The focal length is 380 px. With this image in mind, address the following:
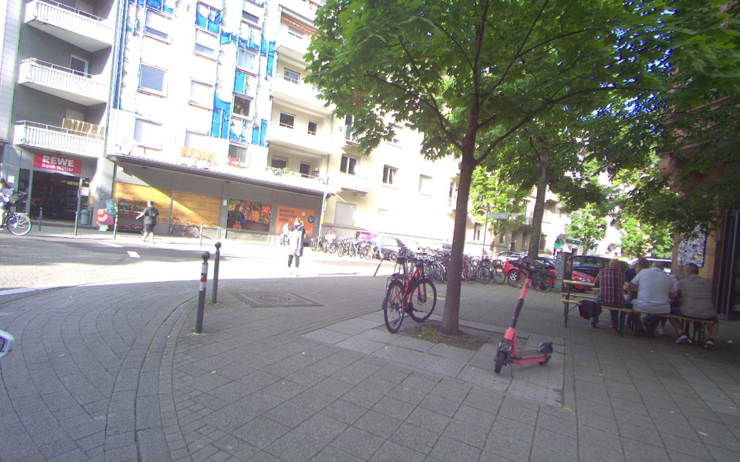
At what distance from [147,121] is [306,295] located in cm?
1779

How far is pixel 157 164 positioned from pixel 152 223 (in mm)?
4589

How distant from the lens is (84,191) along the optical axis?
19.4 m

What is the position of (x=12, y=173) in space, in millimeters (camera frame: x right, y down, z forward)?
(-16766, -3049, 17756)

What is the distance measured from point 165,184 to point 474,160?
65.7ft

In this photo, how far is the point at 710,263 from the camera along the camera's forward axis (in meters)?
10.2

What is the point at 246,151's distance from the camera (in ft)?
76.8

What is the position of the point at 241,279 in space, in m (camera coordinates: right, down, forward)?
(-3.16, 0.89, 9.20)

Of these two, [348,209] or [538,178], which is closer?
[538,178]

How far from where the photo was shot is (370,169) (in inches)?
1144

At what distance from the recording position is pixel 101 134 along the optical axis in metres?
19.1

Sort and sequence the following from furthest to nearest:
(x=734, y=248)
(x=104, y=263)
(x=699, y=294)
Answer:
(x=734, y=248)
(x=104, y=263)
(x=699, y=294)

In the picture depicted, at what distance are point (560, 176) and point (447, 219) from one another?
18.8 metres

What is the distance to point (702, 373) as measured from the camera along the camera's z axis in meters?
4.86

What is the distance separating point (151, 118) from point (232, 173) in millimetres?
4824

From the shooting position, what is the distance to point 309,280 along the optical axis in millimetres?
10280

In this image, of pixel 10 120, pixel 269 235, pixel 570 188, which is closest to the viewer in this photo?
pixel 570 188

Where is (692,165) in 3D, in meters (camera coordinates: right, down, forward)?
(4.68, -1.07, 5.56)

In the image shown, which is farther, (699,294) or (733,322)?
(733,322)

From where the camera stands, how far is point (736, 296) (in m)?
9.01

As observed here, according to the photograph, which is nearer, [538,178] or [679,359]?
[679,359]

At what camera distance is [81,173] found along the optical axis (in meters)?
19.3

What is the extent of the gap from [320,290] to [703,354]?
6.82m
